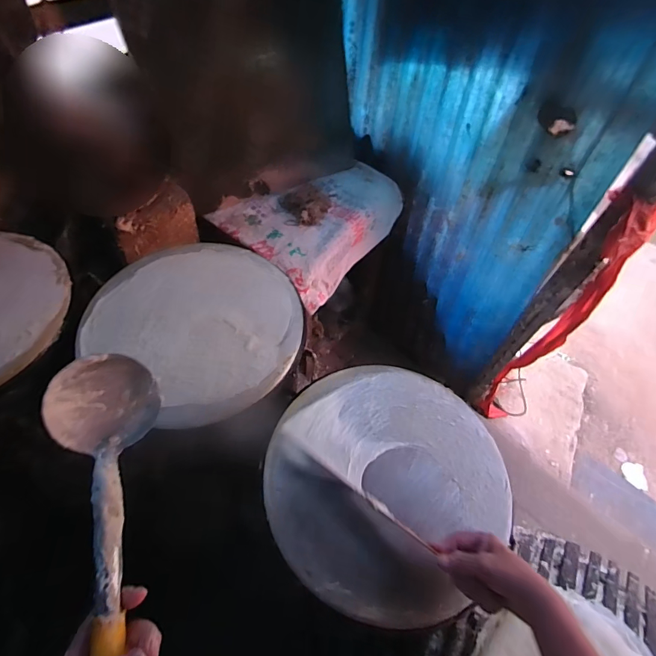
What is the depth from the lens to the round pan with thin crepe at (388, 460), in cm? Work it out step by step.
Edges: (387, 366), (387, 629)
Physical size across the view ≈ 40.6 cm
Size in pixels = 629 - 366 = 263 px
Focal length ≈ 400 px
Distance = focal length * physical size / size in pixels = 400 * 40.6 / 263 = 61.7 cm
